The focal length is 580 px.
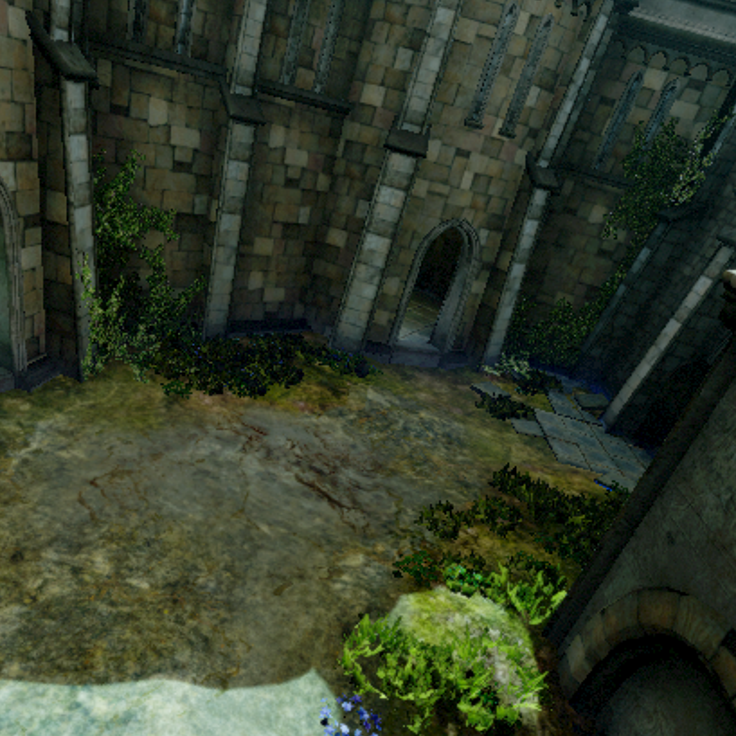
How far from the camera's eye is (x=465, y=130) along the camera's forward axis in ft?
49.6

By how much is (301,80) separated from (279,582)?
454 inches

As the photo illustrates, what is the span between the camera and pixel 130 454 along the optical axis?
907 cm

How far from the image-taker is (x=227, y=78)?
40.5 ft

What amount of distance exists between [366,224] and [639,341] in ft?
29.0

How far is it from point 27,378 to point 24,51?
5342 millimetres

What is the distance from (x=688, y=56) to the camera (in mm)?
16716

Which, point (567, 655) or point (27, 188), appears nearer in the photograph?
point (567, 655)

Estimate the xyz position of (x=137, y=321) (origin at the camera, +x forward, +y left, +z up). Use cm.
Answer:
(1269, 529, 105)

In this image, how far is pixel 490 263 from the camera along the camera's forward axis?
17.2 m

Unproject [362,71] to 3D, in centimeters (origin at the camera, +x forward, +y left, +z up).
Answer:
(1474, 23, 724)

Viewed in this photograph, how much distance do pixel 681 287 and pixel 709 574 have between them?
13.1m

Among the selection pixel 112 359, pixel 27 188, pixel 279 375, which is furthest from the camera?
pixel 279 375

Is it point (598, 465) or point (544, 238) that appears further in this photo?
point (544, 238)

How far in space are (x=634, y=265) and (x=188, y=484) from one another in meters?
15.0

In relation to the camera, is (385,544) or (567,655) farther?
(385,544)

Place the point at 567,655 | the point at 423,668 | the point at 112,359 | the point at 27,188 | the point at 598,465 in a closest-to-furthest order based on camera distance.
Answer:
the point at 423,668, the point at 567,655, the point at 27,188, the point at 112,359, the point at 598,465

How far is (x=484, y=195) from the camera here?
16044 mm

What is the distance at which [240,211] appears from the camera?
1337cm

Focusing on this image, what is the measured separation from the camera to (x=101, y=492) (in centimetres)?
806

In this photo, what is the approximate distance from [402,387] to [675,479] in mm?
8913

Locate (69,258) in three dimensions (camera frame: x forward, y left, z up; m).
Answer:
(9.93, 5.39, 1.97)

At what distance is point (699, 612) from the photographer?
5591mm
